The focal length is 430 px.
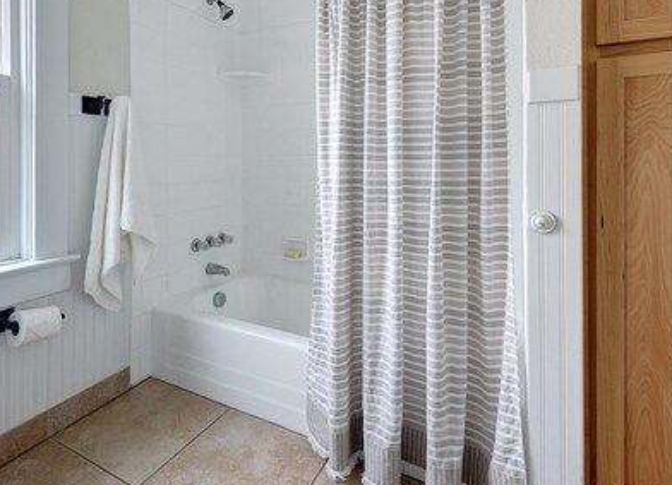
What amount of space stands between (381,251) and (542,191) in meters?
0.50

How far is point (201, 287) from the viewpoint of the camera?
2.28 m

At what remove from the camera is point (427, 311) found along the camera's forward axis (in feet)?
4.47

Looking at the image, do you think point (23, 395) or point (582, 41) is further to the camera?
point (23, 395)

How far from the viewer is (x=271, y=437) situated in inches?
66.0

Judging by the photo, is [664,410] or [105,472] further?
[105,472]

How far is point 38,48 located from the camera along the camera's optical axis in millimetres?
1337

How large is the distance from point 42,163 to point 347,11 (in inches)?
47.3

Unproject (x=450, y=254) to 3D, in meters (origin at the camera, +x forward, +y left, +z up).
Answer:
(1.36, -0.33, -0.03)

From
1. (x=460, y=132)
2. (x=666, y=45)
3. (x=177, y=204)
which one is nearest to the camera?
(x=666, y=45)

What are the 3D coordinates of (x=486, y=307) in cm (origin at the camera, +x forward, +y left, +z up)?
(136, -43, -18)

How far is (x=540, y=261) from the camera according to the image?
1146 mm

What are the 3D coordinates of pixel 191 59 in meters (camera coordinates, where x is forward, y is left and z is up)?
(2.07, 0.76, 0.96)

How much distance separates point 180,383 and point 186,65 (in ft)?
5.03

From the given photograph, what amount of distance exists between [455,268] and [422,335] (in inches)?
9.9

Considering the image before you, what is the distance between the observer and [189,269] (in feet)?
7.21

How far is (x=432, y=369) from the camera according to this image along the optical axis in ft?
4.47

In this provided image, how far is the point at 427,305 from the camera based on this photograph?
136 cm

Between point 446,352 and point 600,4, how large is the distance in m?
0.99

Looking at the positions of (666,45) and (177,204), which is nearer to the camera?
(666,45)

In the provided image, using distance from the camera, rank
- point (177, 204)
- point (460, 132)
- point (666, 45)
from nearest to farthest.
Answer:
point (666, 45)
point (460, 132)
point (177, 204)

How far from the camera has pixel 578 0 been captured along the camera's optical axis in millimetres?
1024

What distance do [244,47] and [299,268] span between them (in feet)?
4.48
